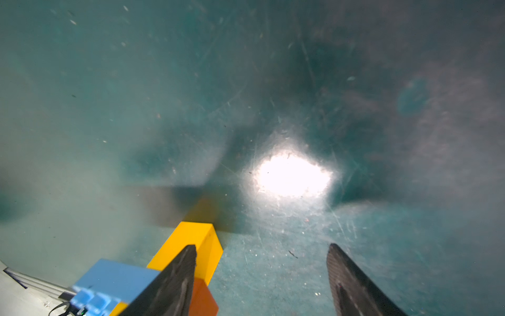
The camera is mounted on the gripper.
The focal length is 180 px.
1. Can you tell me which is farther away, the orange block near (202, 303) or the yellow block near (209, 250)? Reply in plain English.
I think the yellow block.
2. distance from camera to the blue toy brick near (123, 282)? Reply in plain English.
11.4cm.
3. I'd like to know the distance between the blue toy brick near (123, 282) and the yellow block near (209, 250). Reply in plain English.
Just about 5.6cm.
